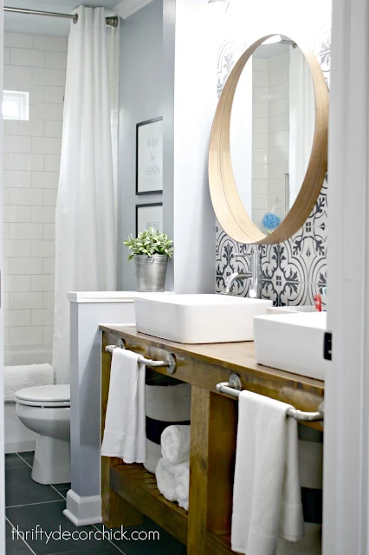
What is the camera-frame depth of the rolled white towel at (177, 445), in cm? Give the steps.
Edges: (175, 425), (175, 465)
True size across the line of sight: about 15.0 cm
Apparent size = 465 - 425 = 40 px
Focal length: about 740 px
Distance from the camera = focal length * true size / apparent size = 740 * 15.0 / 40 = 277.5 cm
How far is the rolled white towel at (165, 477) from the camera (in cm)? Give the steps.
Edges: (163, 459), (166, 499)
True size across the line of sight: about 15.1 cm
Apparent size = sqrt((166 - 163)^2 + (499 - 459)^2) = 40 px
Distance from the camera = focal length * true size / apparent size = 740 * 15.1 / 40 = 279.4 cm
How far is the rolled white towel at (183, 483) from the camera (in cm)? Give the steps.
Edges: (185, 461), (185, 510)
True size across the line of sight: about 17.4 cm
Apparent size = 510 - 461 = 49 px
Distance from the camera = focal length * true size / apparent size = 740 * 17.4 / 49 = 262.8 cm
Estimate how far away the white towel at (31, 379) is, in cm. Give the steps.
Edges: (3, 381), (53, 381)
True size across the line of sight: about 30.2 cm
Apparent size = 53 - 3 = 50 px
Distance from the camera = focal length * true size / apparent size = 740 * 30.2 / 50 = 447.0 cm
